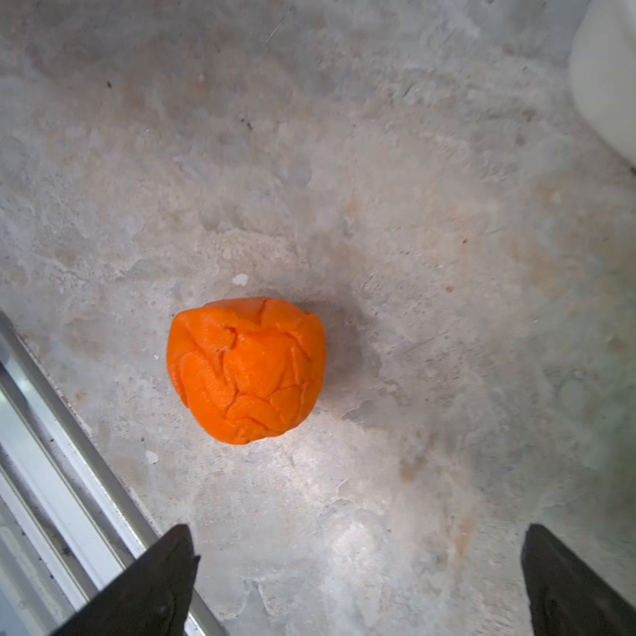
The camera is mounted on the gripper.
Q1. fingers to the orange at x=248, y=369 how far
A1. 81 mm

